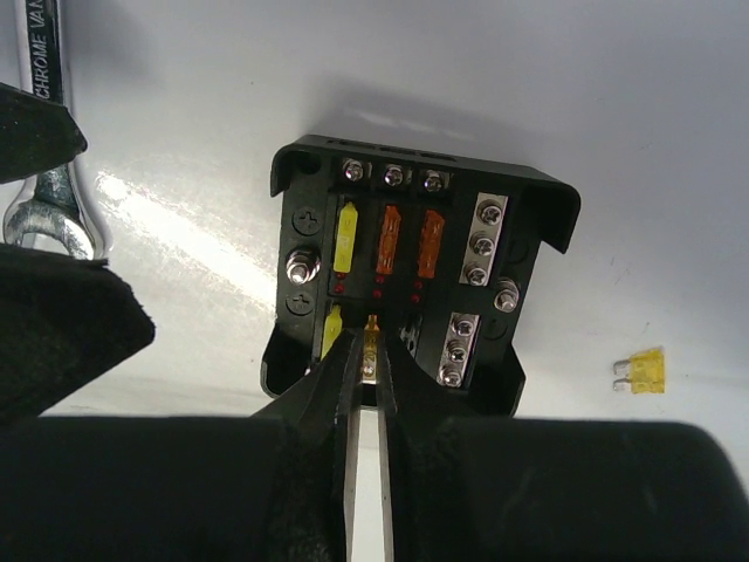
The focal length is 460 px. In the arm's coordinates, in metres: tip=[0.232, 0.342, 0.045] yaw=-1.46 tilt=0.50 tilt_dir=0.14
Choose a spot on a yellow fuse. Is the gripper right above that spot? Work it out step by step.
Yellow fuse: at (346, 221)
Spot straight below the gripper: (361, 333)
Gap right in the picture ≈ -0.003 m
Gap up in the picture ≈ 0.040 m
Picture right, in the arm's axes = (cos(yaw), sin(yaw)) = (cos(-1.46), sin(-1.46)) = (0.111, -0.994)
Picture up, in the arm's axes = (-sin(yaw), cos(yaw)) = (0.994, 0.111)
Move = gap right × picture right + gap up × picture up = -0.003 × (0.111, -0.994) + 0.040 × (0.994, 0.111) = (0.039, 0.007) m
Target = tip + move = (0.232, 0.342) + (0.039, 0.007) = (0.271, 0.349) m
Length of the move = √(0.039² + 0.007²) = 0.040 m
Lined up (within 0.02 m)? 0.040 ≥ 0.02, so no
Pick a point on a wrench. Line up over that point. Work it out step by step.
Wrench: at (50, 207)
Spot straight below the gripper: (361, 333)
Gap right in the picture ≈ -0.110 m
Gap up in the picture ≈ 0.038 m
Picture right, in the arm's axes = (cos(yaw), sin(yaw)) = (cos(-1.46), sin(-1.46)) = (0.111, -0.994)
Picture up, in the arm's axes = (-sin(yaw), cos(yaw)) = (0.994, 0.111)
Move = gap right × picture right + gap up × picture up = -0.110 × (0.111, -0.994) + 0.038 × (0.994, 0.111) = (0.026, 0.114) m
Target = tip + move = (0.232, 0.342) + (0.026, 0.114) = (0.258, 0.456) m
Length of the move = √(0.026² + 0.114²) = 0.117 m
Lined up before the move (within 0.02 m)? 0.117 ≥ 0.02, so no
